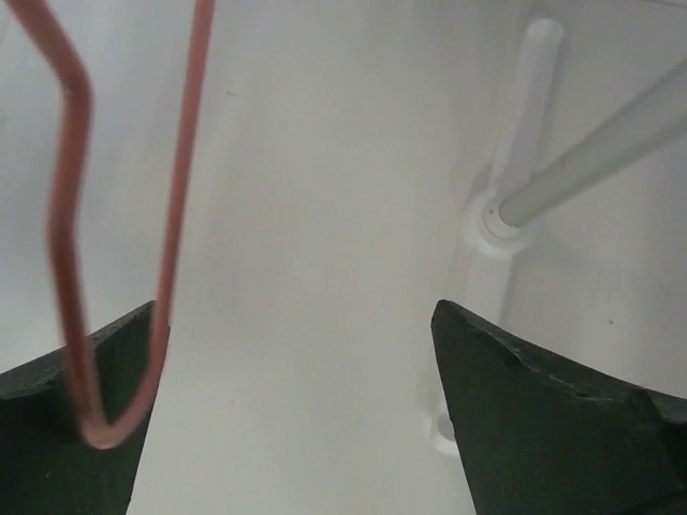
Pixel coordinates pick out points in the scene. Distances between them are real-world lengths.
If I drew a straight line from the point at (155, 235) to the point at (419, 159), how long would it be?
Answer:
roughly 24.2 centimetres
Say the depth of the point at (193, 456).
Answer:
roughly 37.0 centimetres
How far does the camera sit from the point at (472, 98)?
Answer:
roughly 42.2 centimetres
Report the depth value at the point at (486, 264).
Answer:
roughly 38.2 centimetres
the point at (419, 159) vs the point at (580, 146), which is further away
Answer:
the point at (419, 159)
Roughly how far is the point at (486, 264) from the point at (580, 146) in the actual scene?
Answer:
roughly 14.5 centimetres
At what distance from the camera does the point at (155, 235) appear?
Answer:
roughly 39.8 centimetres
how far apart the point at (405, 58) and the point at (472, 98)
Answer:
roughly 7.1 centimetres
